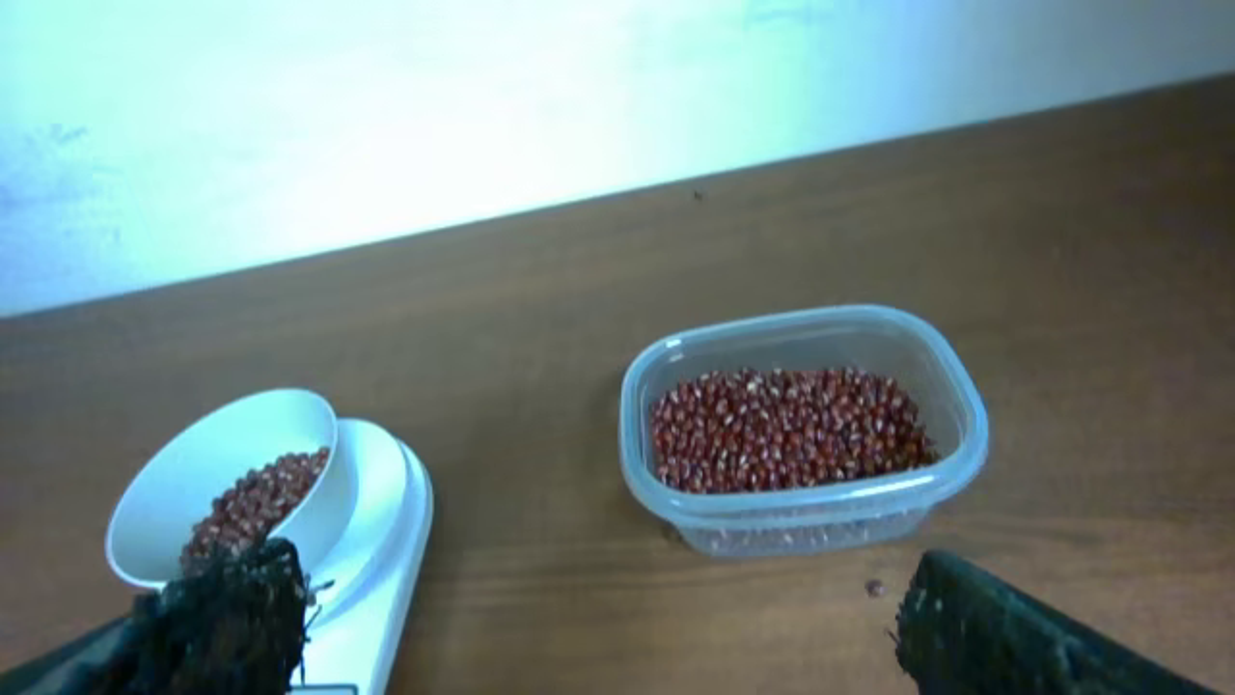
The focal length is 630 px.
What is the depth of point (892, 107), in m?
0.574
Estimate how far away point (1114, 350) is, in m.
0.364
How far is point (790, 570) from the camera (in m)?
0.310
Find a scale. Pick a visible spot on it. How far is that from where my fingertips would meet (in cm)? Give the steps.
Where the fingertips would meet: pixel (610, 576), depth: about 9.5 cm
Scale: pixel (371, 562), depth: about 32.7 cm
Ahead = object depth - fingertip depth = 32.7 - 9.5 = 23.2 cm
Right of the fingertips: about -12.6 cm
Down from the fingertips: about 7.8 cm
Straight-line distance = sqrt(ahead^2 + right^2 + down^2) = sqrt(23.2^2 + (-12.6)^2 + 7.8^2) = 27.5 cm
